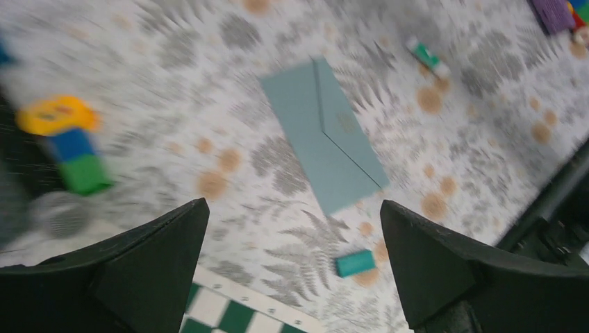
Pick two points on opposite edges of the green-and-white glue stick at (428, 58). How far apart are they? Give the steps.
True size ≈ 9.1 cm
Edges: (407, 40), (447, 75)
Size in pixels = √((447 − 407)² + (75 − 40)²) = 53 px
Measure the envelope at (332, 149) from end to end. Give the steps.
True size ≈ 21.7 cm
Edges: (292, 68), (358, 200)
Size in pixels = √((358 − 292)² + (200 − 68)²) = 148 px
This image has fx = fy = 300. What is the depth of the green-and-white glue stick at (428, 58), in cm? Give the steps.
Depth = focal length × true size ÷ size in pixels = 300 × 9.1 ÷ 53 = 51.5 cm
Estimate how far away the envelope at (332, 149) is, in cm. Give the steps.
Depth = focal length × true size ÷ size in pixels = 300 × 21.7 ÷ 148 = 44.0 cm
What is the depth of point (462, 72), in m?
0.511
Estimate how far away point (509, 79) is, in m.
0.529
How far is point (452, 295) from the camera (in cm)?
8.1
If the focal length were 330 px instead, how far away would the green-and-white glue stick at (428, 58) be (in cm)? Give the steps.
Depth = focal length × true size ÷ size in pixels = 330 × 9.1 ÷ 53 = 56.7 cm
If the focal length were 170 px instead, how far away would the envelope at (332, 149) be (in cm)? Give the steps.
Depth = focal length × true size ÷ size in pixels = 170 × 21.7 ÷ 148 = 24.9 cm
